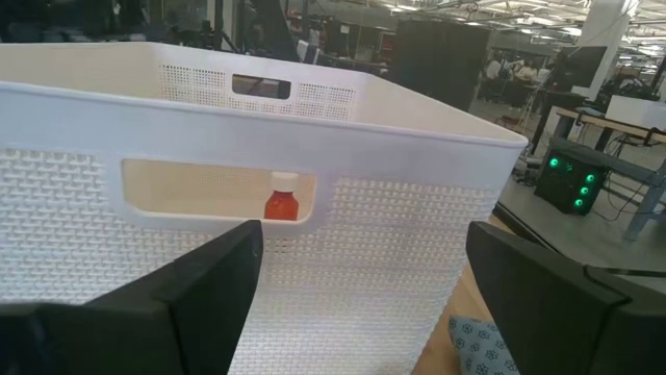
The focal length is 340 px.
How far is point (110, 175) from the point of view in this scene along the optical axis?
121 millimetres

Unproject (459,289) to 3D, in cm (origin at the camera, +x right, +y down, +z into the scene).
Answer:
(15.5, 12.4, 41.1)

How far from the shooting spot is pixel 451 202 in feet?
0.492

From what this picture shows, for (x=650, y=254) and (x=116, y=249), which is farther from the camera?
(x=650, y=254)

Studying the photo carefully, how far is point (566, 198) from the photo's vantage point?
2.746 meters

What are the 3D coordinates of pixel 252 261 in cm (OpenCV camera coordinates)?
(-2.4, 2.2, 10.0)

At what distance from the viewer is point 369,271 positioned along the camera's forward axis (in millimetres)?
167

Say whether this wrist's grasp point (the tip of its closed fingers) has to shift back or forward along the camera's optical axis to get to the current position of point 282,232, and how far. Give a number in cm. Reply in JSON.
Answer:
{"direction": "forward", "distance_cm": 3.3}

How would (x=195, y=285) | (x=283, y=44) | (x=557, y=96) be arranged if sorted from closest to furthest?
(x=195, y=285)
(x=283, y=44)
(x=557, y=96)

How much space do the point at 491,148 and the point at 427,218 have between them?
0.134 feet

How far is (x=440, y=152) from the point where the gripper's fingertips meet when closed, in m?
0.052

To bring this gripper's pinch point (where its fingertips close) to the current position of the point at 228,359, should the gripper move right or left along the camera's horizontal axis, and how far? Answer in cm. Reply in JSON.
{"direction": "left", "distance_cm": 3.7}

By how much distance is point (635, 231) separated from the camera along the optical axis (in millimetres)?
2452

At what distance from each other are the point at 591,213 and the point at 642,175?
0.540 meters

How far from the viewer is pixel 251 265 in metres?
0.099

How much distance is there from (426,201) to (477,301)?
0.996 ft

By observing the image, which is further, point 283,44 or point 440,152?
point 283,44

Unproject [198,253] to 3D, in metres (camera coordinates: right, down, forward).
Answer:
(-0.033, 0.016, 0.083)

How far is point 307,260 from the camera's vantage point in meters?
0.157

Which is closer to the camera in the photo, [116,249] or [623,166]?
[116,249]

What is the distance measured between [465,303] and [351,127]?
0.338 metres

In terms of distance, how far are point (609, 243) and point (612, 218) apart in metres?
0.525

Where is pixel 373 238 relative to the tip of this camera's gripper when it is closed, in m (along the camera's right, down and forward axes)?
(0.008, 0.005, 0.046)

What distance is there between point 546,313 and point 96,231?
5.98 inches

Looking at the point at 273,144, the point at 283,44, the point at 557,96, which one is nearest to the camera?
the point at 273,144

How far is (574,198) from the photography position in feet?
8.811

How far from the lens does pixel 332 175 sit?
5.30 inches
